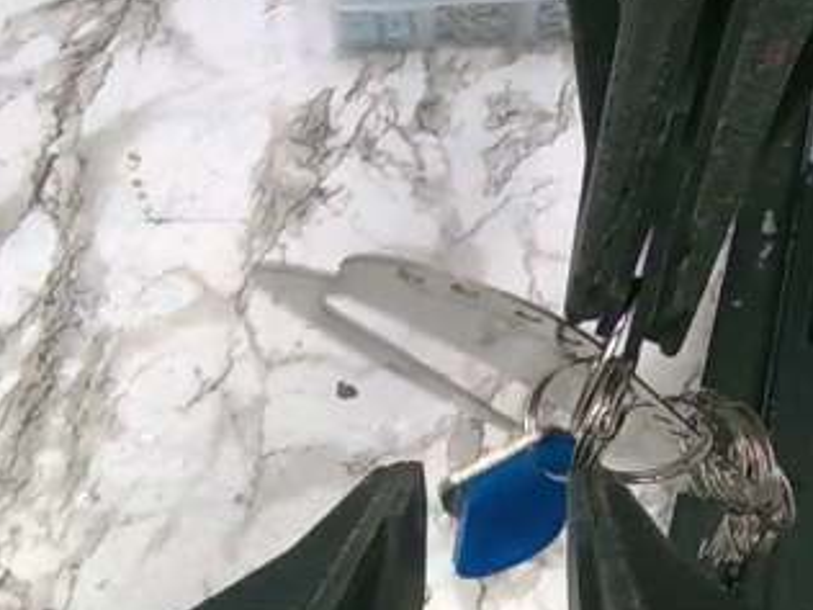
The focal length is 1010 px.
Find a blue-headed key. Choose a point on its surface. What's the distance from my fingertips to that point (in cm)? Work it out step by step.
Where the fingertips would meet: at (495, 493), depth: about 14.9 cm
Blue-headed key: at (508, 508), depth: about 16.8 cm
Forward = object depth - fingertip depth = 16.8 - 14.9 = 1.9 cm
Right of the fingertips: about 0.1 cm
Down from the fingertips: about 0.5 cm
Straight-line distance = sqrt(forward^2 + right^2 + down^2) = sqrt(1.9^2 + 0.1^2 + 0.5^2) = 2.0 cm
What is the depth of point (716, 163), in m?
0.12
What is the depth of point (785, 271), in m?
0.47
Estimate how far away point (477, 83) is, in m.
0.51
